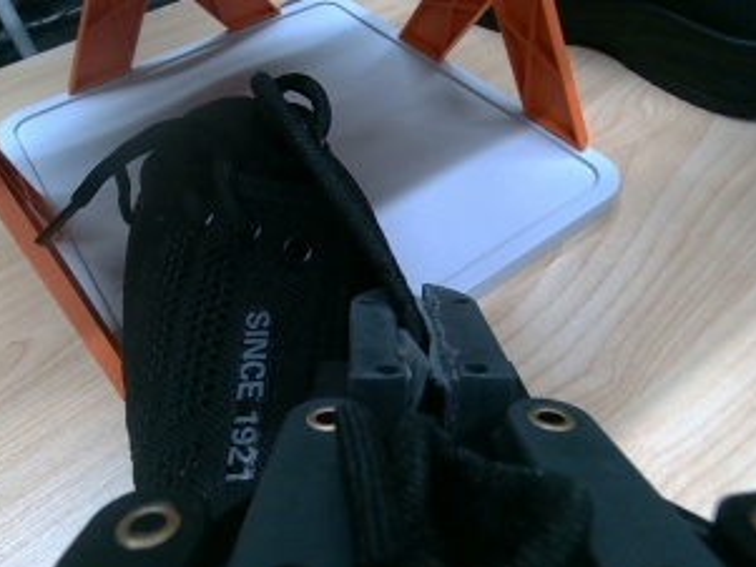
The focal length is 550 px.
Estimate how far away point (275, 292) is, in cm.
13.7
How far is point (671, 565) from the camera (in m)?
0.054
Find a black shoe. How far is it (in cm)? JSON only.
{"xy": [259, 249], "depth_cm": 14.2}
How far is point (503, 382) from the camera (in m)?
0.089
